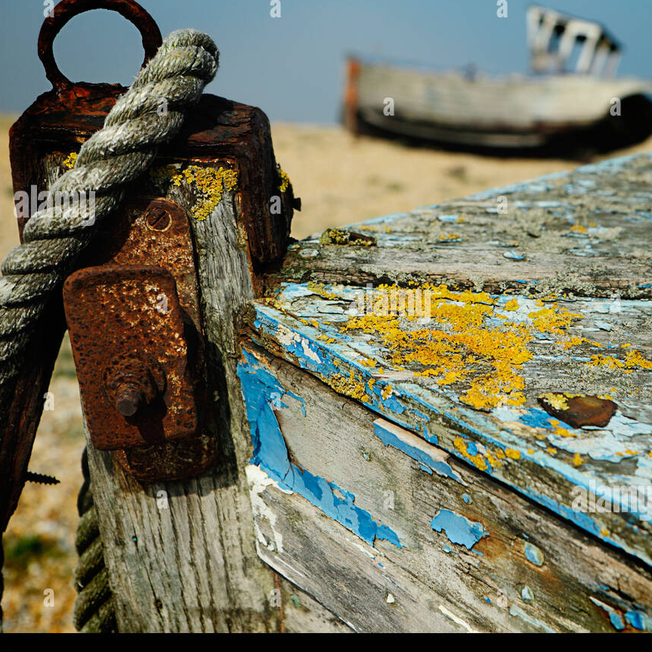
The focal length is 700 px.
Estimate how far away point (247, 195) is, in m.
0.453
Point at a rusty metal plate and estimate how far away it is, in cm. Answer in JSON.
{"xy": [131, 356], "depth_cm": 42.6}
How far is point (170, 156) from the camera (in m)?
0.444
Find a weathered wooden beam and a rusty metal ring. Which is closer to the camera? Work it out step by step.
Weathered wooden beam: pixel (205, 511), depth ≈ 52.1 cm
Rusty metal ring: pixel (82, 7), depth ≈ 44.6 cm
Depths: 44.6 < 52.1
Closer: rusty metal ring
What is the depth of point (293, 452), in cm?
48.5
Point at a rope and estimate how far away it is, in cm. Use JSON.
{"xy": [37, 285], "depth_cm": 43.2}
